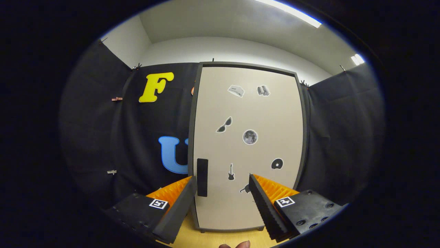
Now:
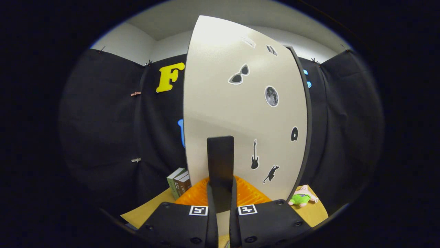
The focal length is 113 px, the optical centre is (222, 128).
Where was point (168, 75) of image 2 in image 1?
[154, 84]
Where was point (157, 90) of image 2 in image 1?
[140, 99]
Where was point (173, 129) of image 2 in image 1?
[152, 146]
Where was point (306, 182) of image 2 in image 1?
hidden
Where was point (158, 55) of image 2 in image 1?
[148, 59]
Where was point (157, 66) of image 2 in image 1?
[145, 71]
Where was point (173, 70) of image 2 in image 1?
[161, 79]
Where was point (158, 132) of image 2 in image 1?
[136, 146]
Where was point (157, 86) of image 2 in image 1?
[140, 94]
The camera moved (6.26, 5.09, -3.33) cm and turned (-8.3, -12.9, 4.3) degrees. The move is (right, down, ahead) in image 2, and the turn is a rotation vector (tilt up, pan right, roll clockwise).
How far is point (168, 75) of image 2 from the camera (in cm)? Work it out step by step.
Same point in image 1: (154, 84)
Lens distortion: too large to triangulate
Estimated depth ≈ 84.6 cm
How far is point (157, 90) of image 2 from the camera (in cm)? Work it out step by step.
Same point in image 1: (140, 99)
Lens distortion: too large to triangulate
Estimated depth ≈ 86.7 cm
